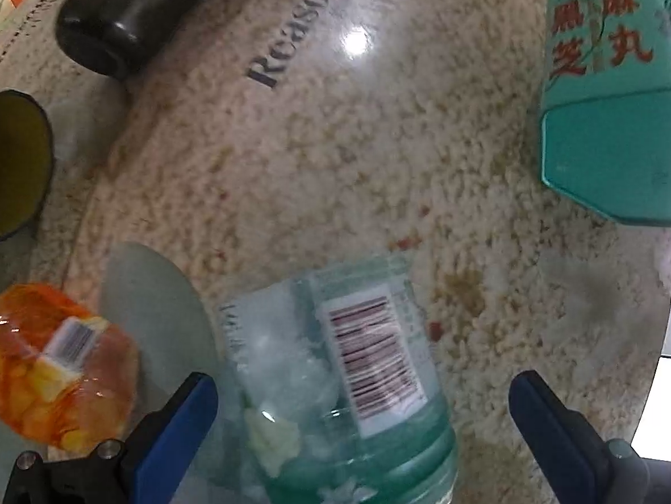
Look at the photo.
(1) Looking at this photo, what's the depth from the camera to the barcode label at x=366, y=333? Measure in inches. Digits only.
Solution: 3.1
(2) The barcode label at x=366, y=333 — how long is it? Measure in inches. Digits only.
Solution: 1.3
